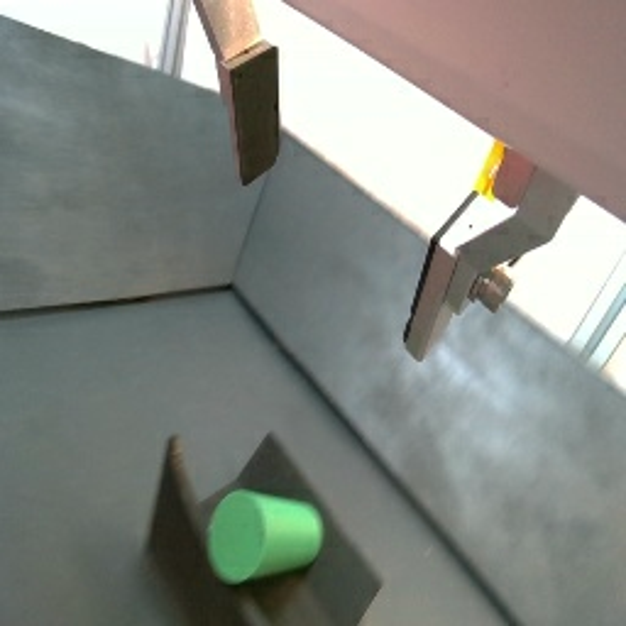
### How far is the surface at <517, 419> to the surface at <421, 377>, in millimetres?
~97 millimetres.

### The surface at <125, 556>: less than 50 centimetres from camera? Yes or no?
Yes.

